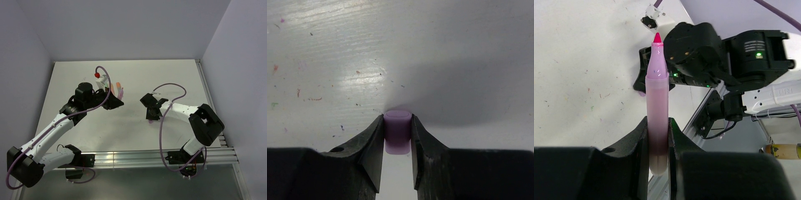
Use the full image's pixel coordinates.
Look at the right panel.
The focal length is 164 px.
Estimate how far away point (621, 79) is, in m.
0.40
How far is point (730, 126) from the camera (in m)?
0.57
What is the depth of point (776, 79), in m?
0.24
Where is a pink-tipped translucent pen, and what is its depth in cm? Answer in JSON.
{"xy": [656, 84], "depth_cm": 9.6}
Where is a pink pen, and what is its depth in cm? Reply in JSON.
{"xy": [657, 108], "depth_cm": 10.3}
